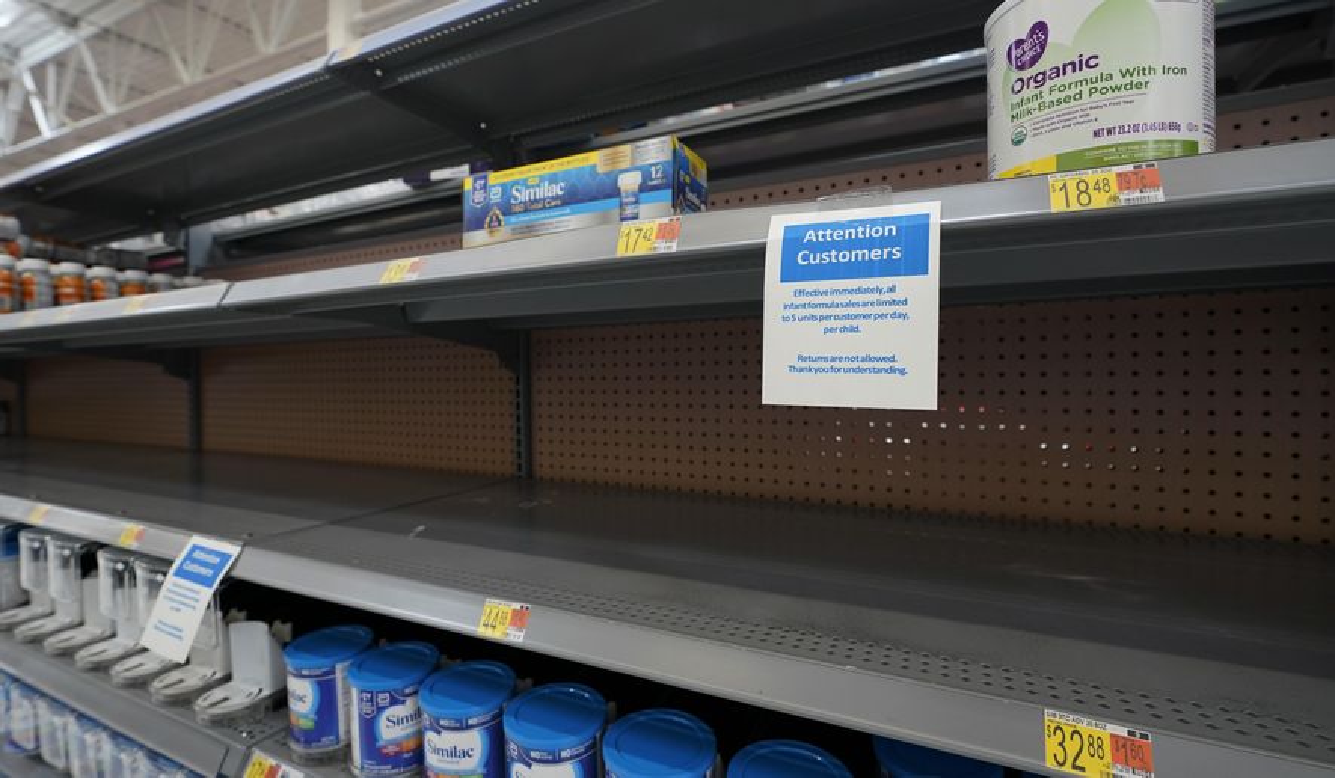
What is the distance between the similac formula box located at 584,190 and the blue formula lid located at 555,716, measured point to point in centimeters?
53.4

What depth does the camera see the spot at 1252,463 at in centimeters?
77.1

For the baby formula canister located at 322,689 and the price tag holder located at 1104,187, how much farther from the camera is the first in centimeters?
33.5

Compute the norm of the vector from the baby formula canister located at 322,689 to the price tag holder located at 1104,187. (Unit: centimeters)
91.7

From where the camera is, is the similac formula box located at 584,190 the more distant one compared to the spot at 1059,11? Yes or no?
Yes.

